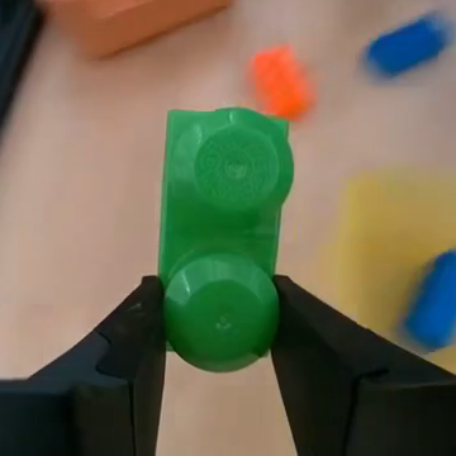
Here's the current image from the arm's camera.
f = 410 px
**Estimate the actual length of the green block near column 224, row 241. (Unit: m) Roughly is fine.**
0.06 m

**Depth to the green block near column 224, row 241, please. (Unit: m) Roughly is fine.**
0.09 m

**How far should the jaws open to grab the green block near column 224, row 241 (m)? Roughly is fine.**
0.03 m

